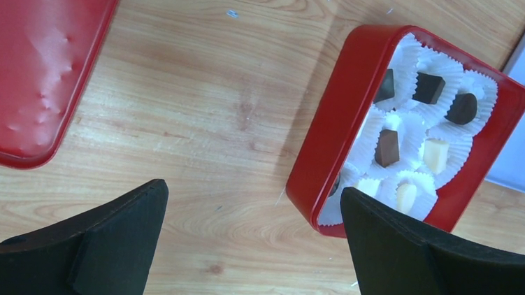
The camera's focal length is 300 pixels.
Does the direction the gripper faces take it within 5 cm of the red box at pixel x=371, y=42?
No.
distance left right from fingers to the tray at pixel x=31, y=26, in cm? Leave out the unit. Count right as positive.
-14.5
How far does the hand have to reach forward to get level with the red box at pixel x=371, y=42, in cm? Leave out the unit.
13.6
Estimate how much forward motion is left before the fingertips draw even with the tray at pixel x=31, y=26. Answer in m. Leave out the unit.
0.102
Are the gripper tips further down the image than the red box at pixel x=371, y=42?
Yes.
